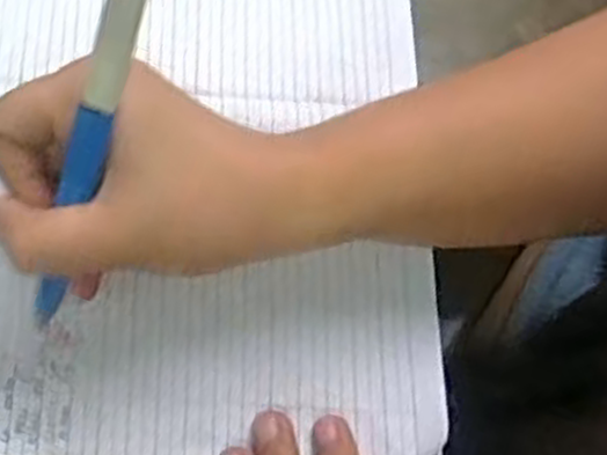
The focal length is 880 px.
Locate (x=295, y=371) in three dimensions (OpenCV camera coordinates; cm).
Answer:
(-0.4, 5.1, 32.5)

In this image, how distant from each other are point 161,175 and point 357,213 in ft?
0.218

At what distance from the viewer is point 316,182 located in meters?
0.282

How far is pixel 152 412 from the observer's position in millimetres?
307

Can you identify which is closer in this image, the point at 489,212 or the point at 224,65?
the point at 489,212

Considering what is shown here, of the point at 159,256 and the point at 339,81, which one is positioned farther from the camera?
the point at 339,81

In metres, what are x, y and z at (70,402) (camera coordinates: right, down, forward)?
(-0.081, 0.060, 0.300)

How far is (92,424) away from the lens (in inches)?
11.81

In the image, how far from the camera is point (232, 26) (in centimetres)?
36.5

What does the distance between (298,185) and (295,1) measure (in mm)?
129

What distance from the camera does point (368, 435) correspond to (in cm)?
31.9

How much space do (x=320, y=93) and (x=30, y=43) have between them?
0.119m

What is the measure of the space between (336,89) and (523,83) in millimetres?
86

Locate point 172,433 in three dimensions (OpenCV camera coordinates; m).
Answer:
(-0.046, 0.071, 0.306)

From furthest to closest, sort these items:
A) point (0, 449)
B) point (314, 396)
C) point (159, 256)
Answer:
point (314, 396) → point (0, 449) → point (159, 256)

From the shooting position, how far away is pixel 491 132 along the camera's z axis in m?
0.295

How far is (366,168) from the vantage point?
0.287 m

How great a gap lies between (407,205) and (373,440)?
8.4cm

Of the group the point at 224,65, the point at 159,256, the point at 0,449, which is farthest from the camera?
the point at 224,65

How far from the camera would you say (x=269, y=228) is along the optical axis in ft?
0.908

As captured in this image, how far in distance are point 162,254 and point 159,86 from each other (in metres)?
0.052

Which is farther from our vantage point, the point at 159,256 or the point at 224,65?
the point at 224,65

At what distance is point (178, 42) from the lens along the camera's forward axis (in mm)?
355
